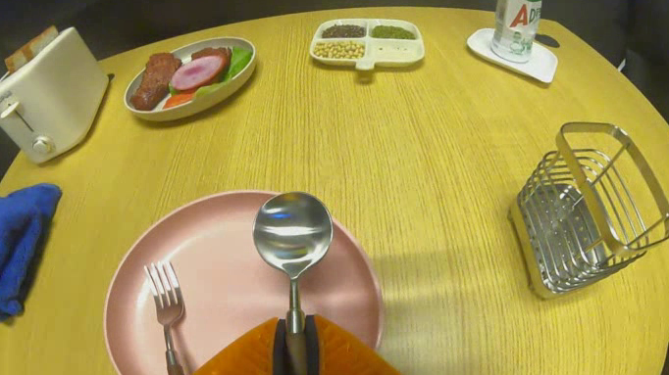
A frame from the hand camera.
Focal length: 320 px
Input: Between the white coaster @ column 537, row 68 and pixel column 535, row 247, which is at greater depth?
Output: The white coaster @ column 537, row 68 is farther.
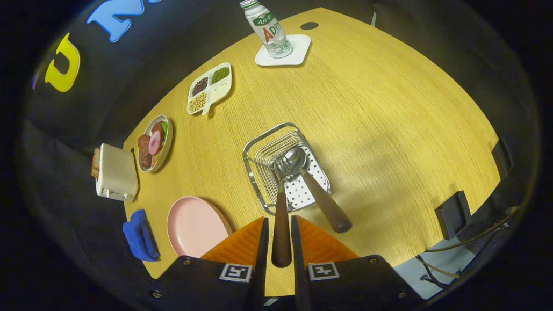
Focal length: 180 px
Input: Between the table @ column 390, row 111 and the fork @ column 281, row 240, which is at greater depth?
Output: The table is farther.
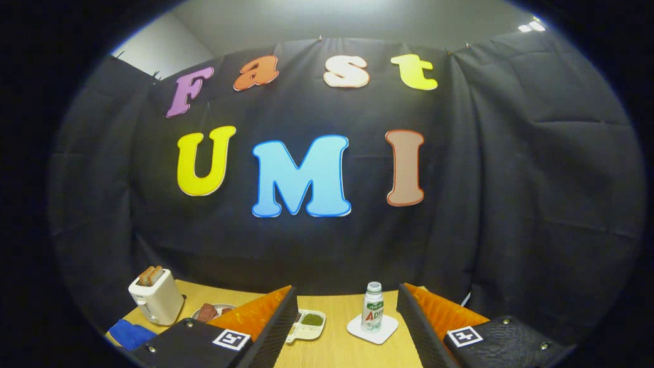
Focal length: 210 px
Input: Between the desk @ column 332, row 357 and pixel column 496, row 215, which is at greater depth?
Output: Pixel column 496, row 215 is farther.
